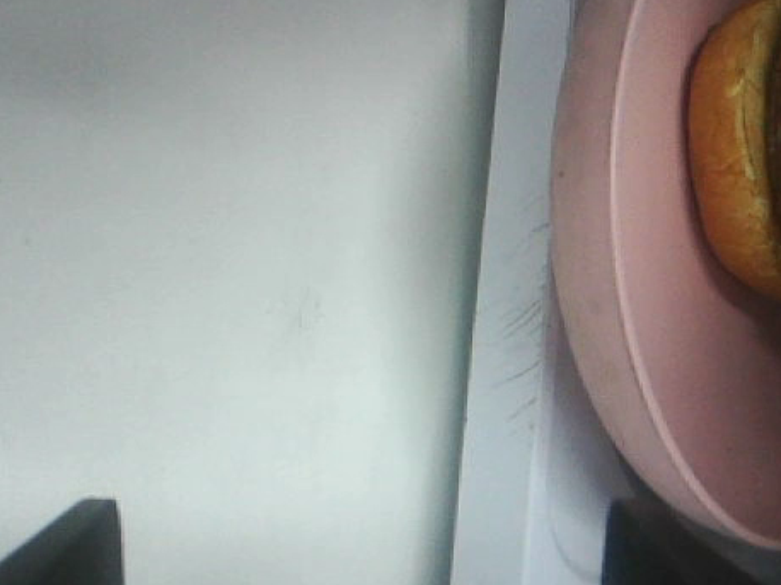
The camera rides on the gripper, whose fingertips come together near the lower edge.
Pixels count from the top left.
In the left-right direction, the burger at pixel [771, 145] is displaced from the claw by 0.130 m right.
